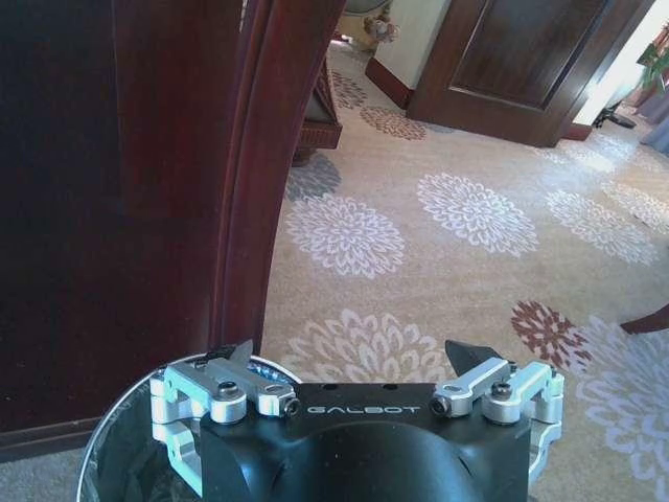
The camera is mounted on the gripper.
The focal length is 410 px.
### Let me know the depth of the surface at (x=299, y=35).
32.9 centimeters

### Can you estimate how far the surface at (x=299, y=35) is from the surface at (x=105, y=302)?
53.5 centimeters

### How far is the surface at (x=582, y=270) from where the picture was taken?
128.2 centimeters

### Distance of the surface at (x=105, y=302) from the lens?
65.5 centimeters

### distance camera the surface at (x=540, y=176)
178.5 centimeters

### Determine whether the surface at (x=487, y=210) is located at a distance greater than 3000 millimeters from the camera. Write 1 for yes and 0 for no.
0

